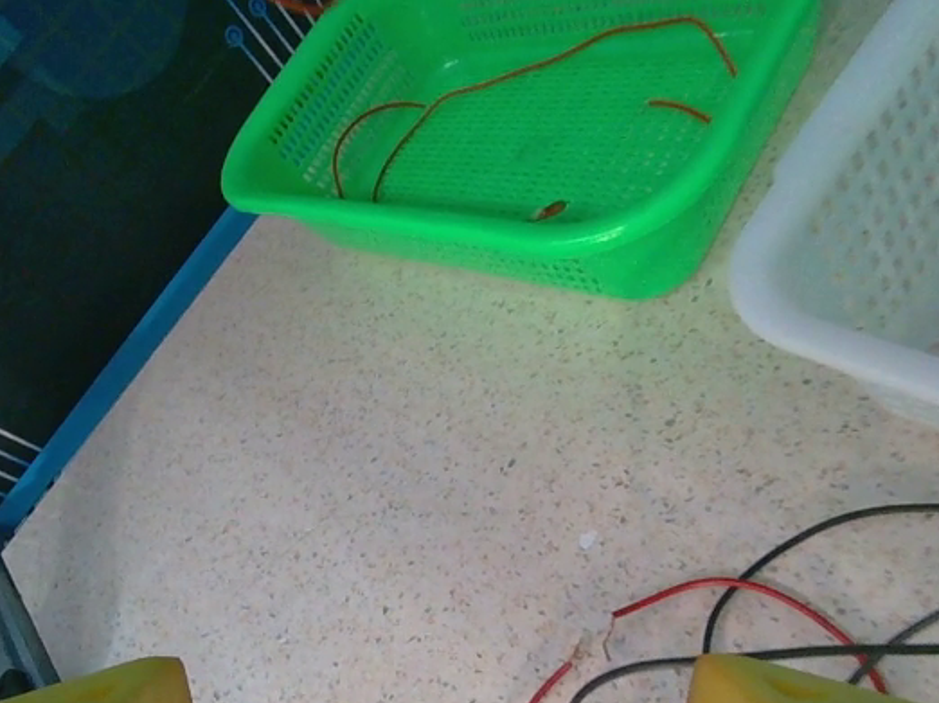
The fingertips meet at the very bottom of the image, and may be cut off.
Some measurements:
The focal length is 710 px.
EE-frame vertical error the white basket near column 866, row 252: up by 15 millimetres
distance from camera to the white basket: 271 millimetres
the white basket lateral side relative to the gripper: right
